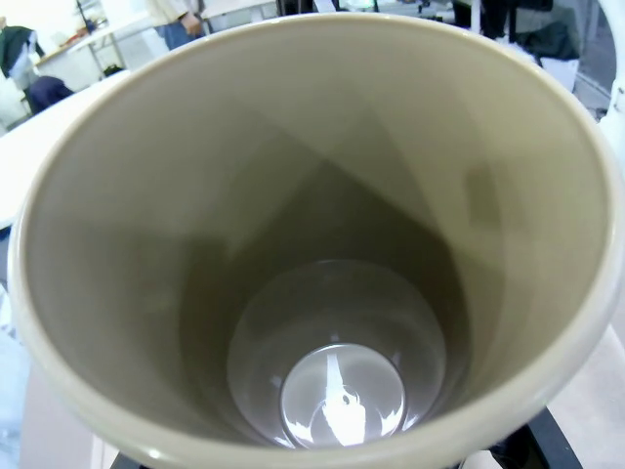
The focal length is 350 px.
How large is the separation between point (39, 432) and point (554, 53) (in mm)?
2242

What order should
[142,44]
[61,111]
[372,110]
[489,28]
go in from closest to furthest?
[372,110]
[61,111]
[489,28]
[142,44]

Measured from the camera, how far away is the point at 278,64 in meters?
0.100

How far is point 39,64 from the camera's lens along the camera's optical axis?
2616 millimetres

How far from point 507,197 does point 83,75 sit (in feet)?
13.049

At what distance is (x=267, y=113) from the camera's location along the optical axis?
0.108m

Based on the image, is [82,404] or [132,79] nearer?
[82,404]

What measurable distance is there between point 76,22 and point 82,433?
439.5cm

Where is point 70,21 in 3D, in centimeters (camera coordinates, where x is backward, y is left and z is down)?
(-275.6, 269.8, -245.4)

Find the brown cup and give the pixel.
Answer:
(322, 245)

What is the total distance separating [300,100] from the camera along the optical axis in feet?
0.351

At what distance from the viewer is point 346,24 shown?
93mm

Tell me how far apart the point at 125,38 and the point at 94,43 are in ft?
1.061

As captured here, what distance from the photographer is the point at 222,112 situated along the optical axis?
103mm

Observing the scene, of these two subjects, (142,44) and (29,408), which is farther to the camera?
(142,44)

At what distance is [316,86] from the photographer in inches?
4.12

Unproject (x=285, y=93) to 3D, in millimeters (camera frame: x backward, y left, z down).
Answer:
(-105, 8, -46)

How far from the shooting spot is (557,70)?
4.689ft
